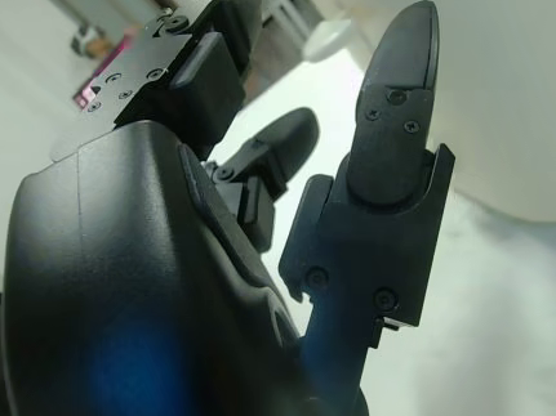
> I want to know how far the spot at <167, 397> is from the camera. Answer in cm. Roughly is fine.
5
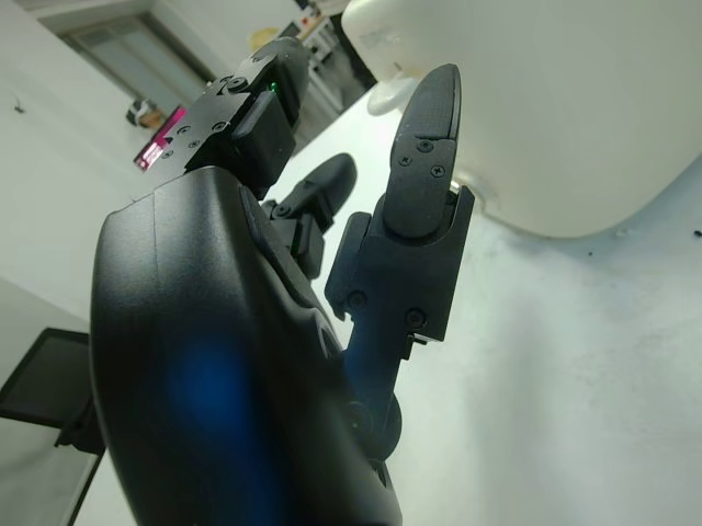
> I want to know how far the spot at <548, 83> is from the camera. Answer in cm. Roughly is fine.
13
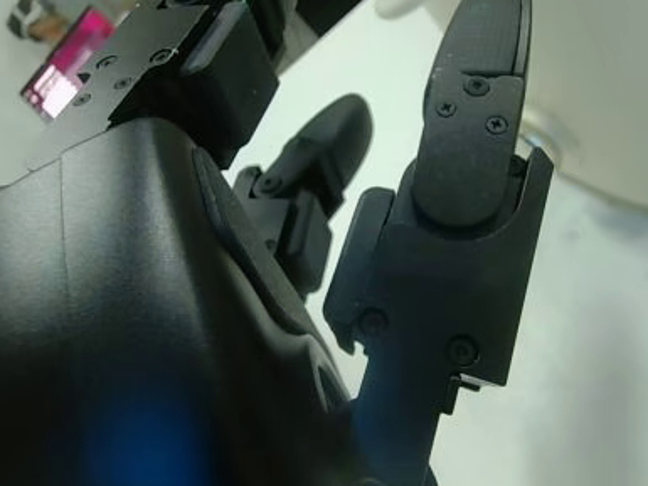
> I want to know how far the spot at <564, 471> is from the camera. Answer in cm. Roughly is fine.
16
